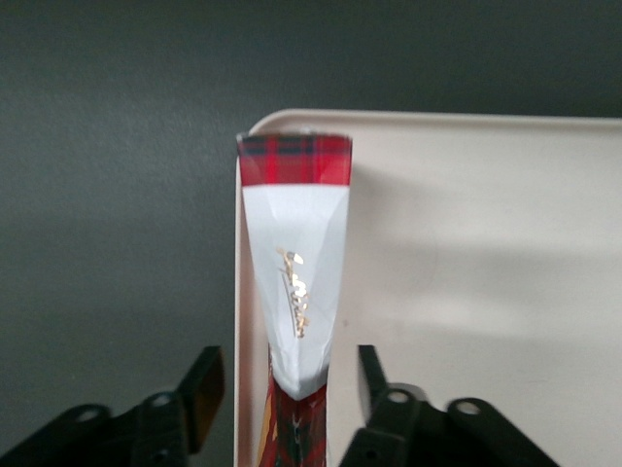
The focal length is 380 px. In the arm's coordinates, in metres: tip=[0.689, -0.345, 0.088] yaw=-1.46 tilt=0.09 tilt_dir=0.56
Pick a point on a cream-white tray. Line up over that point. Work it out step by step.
Cream-white tray: pixel (466, 291)
Going straight down, the gripper lands at: (285, 359)
Gap right in the image ≈ 0.106 m
Gap up in the image ≈ 0.010 m
Image right, in the arm's axes = (cos(yaw), sin(yaw)) = (cos(-1.46), sin(-1.46)) = (0.111, -0.994)
Image up, in the arm's axes = (-sin(yaw), cos(yaw)) = (0.994, 0.111)
Move = gap right · image right + gap up · image up = 0.106 · (0.111, -0.994) + 0.010 · (0.994, 0.111) = (0.022, -0.104) m
New position = tip + move = (0.689, -0.345) + (0.022, -0.104) = (0.711, -0.449) m
Length of the move = √(0.022² + (-0.104)²) = 0.106 m
Lined up already (within 0.02 m)? 0.106 ≥ 0.02, so no
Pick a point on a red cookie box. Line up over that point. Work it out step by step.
Red cookie box: pixel (292, 243)
Going straight down, the gripper lands at: (285, 359)
Gap right in the image ≈ 0.006 m
Gap up in the image ≈ 0.052 m
Image right, in the arm's axes = (cos(yaw), sin(yaw)) = (cos(-1.46), sin(-1.46)) = (0.111, -0.994)
Image up, in the arm's axes = (-sin(yaw), cos(yaw)) = (0.994, 0.111)
Move = gap right · image right + gap up · image up = 0.006 · (0.111, -0.994) + 0.052 · (0.994, 0.111) = (0.052, 0.000) m
New position = tip + move = (0.689, -0.345) + (0.052, 0.000) = (0.741, -0.345) m
Length of the move = √(0.052² + 0.000²) = 0.052 m
Lined up already (within 0.02 m)? 0.052 ≥ 0.02, so no
